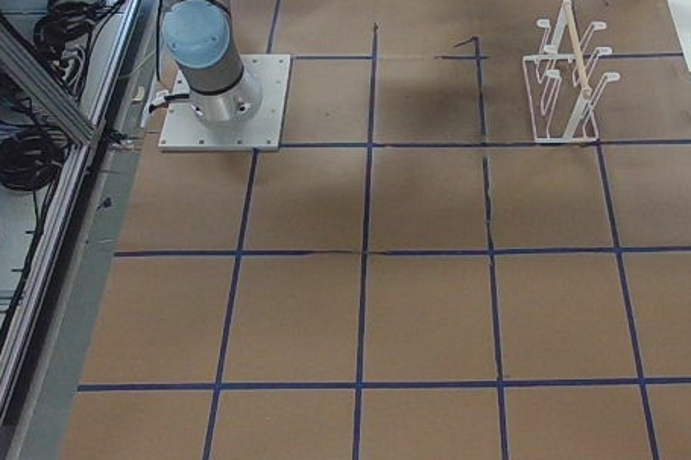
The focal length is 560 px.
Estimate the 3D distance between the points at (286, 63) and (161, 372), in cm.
68.6
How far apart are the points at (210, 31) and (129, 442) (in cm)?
71.1
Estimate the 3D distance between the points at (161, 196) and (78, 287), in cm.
102.8
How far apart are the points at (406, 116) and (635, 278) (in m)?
0.565
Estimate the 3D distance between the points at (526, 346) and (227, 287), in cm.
55.0
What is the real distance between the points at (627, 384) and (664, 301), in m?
0.168
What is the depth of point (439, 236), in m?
1.077
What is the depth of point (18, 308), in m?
1.685
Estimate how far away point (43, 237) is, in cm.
177.9
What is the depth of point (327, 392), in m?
0.939
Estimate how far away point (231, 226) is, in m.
1.089
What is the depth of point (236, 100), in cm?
116.4
